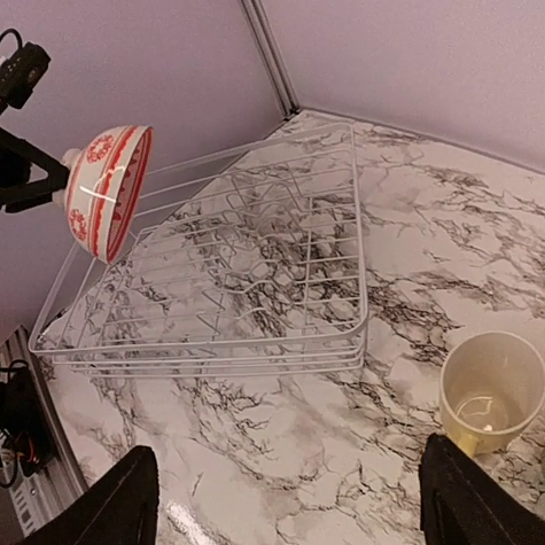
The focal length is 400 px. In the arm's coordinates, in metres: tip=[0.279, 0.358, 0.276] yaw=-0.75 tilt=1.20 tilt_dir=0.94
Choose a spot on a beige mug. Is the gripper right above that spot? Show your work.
Beige mug: at (493, 373)
Where the gripper would land: (378, 525)
Gap right in the picture ~ 0.115 m
Gap up in the picture ~ 0.100 m
Picture right, in the arm's axes = (cos(yaw), sin(yaw)) = (cos(-0.75), sin(-0.75)) = (0.732, -0.682)
Picture up, in the arm's axes = (-sin(yaw), cos(yaw)) = (0.682, 0.732)
Move = gap right * picture right + gap up * picture up = 0.115 * (0.732, -0.682) + 0.100 * (0.682, 0.732) = (0.152, -0.005) m
Goal = tip + move = (0.279, 0.358) + (0.152, -0.005) = (0.431, 0.353) m
Distance to move = sqrt(0.152**2 + (-0.005)**2) = 0.152 m
Lined up (within 0.02 m)? 0.152 >= 0.02, so no
